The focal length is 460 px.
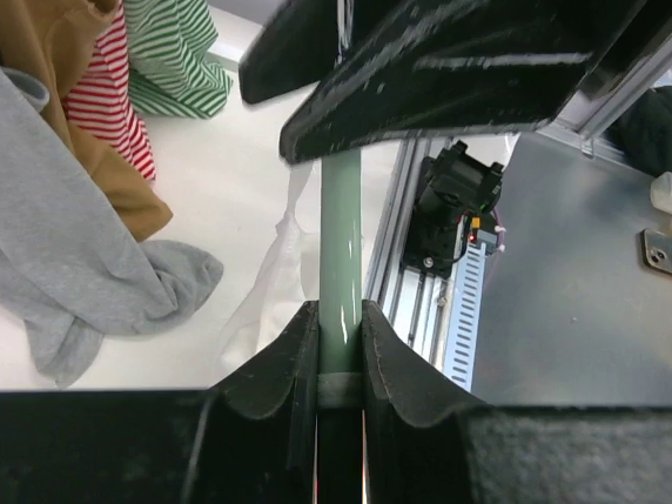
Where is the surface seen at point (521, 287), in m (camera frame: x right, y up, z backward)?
(0.258, -0.049, -0.638)

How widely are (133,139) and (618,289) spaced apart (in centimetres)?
69.9

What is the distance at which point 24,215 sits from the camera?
401 millimetres

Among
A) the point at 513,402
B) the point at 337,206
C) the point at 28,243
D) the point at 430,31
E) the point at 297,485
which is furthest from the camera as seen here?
the point at 513,402

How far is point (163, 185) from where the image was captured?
586 millimetres

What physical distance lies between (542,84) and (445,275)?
499 millimetres

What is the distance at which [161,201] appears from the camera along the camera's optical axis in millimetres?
551

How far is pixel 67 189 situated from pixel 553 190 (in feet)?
2.253

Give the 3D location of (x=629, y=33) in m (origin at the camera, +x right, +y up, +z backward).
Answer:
(0.078, 0.058, -0.120)

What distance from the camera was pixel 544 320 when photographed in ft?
2.039

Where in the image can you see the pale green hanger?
[340,232]

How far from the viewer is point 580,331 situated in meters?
0.626

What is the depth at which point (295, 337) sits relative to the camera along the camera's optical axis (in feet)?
0.364

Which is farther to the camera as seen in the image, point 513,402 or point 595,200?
point 595,200

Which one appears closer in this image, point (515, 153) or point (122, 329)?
point (122, 329)

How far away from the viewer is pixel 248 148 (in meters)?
0.645

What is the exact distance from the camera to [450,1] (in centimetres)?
9.6

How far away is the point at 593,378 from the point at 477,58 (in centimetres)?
60.7
